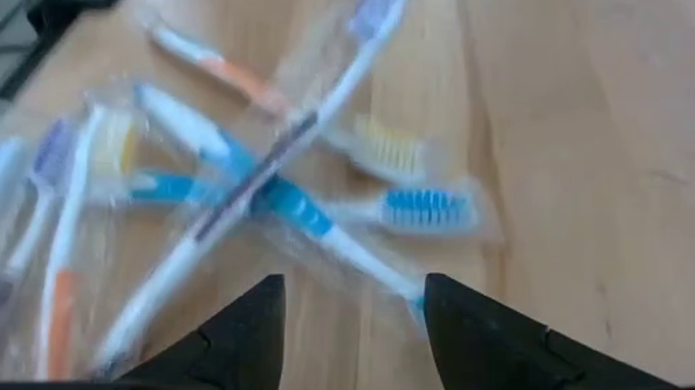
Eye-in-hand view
In image terms, is the toothbrushes at (272, 189) left of the end effector? (yes/no)

Yes.

the depth at the toothbrushes at (272, 189)? In meters, please.

0.158 m.

